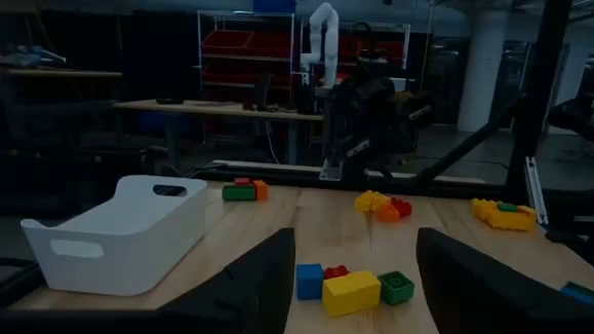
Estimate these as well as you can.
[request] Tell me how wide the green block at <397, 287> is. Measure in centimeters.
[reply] 3.8
